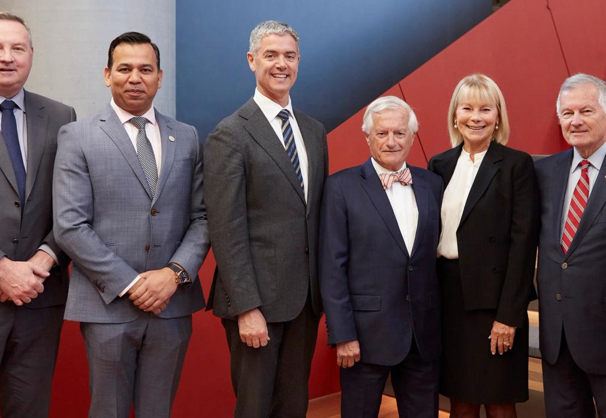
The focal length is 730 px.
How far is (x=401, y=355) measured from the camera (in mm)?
2353

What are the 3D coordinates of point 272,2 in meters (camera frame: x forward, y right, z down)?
(4.79, -0.20, -1.37)

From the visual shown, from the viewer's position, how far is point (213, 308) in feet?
8.01

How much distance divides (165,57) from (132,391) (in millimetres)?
2173

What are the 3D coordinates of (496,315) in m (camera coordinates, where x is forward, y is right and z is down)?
(2.39, 0.64, 0.36)

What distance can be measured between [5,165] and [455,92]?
4.92ft

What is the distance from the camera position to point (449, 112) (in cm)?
254

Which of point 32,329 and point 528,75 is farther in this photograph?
point 528,75

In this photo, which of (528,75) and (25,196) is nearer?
(25,196)

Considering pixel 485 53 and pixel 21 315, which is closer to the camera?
pixel 21 315

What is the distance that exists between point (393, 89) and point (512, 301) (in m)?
2.06

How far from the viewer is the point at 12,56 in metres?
2.32

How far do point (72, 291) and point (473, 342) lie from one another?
1.30 metres

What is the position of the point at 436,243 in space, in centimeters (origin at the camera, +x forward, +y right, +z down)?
(242, 45, 12)

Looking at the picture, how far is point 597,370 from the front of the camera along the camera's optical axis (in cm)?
222

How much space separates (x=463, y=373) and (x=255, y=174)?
0.97m

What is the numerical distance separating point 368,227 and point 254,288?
419 mm

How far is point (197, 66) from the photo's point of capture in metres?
4.56

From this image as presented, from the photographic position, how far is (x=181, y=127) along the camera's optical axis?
2.45m

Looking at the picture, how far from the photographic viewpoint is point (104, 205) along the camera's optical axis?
2261 mm

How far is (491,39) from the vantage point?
4.40 meters
